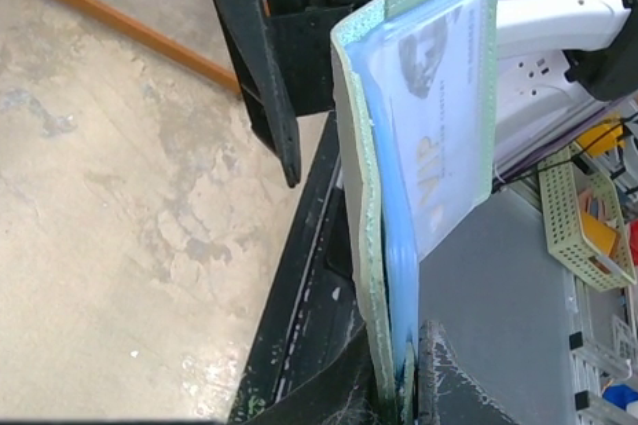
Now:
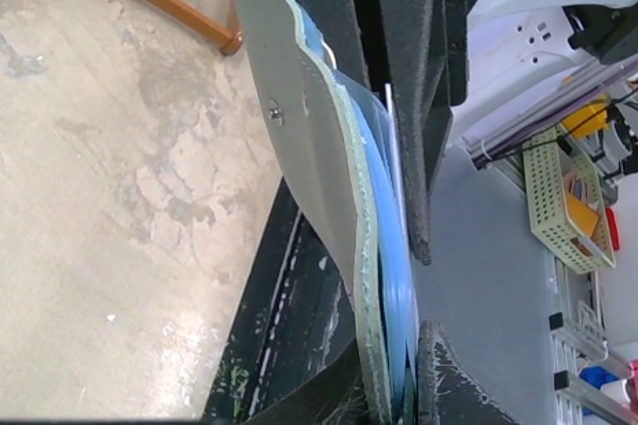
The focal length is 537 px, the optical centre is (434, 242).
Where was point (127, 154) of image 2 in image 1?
[148, 201]
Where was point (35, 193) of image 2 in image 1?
[65, 241]
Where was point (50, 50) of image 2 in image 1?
[79, 109]
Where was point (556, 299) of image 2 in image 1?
[576, 318]
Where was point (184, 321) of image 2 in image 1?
[203, 354]
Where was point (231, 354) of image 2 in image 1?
[248, 384]
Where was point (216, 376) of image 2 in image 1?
[234, 405]
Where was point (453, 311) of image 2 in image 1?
[467, 335]
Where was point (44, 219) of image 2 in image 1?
[74, 265]
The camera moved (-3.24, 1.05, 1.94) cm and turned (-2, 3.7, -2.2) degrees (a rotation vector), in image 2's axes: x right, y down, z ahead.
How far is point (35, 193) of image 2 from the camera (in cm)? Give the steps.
Same point in image 1: (65, 241)
Lens distortion: too large to triangulate
Depth by eye ≈ 41.7 cm
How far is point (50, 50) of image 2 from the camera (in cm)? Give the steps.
Same point in image 1: (79, 109)
Lens distortion: too large to triangulate
Depth by eye ≈ 47.1 cm
